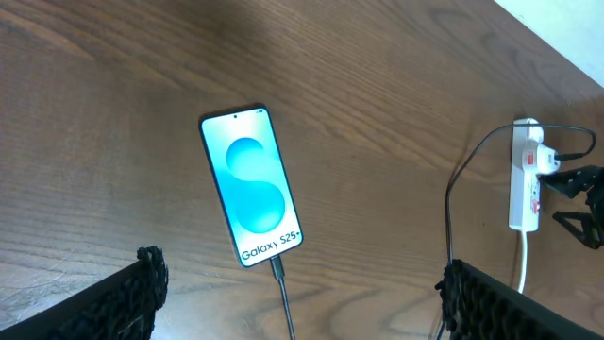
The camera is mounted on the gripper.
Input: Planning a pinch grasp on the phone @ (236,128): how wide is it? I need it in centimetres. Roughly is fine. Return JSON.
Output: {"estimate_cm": 7}
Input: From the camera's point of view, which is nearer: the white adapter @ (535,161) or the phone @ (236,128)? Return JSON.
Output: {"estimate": "phone"}
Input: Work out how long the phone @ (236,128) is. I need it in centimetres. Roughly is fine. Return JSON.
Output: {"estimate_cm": 16}
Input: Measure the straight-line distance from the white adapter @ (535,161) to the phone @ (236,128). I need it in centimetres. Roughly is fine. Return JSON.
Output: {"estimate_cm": 50}
